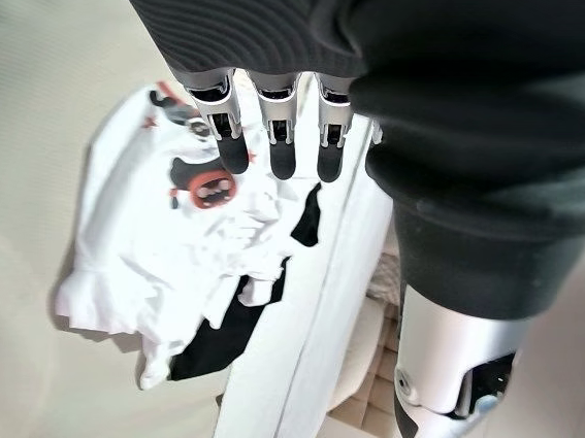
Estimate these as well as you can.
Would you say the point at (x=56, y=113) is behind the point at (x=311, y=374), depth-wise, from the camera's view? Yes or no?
no
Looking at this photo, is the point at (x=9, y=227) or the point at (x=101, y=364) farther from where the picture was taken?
the point at (x=101, y=364)
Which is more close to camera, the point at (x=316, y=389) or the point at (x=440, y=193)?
the point at (x=440, y=193)
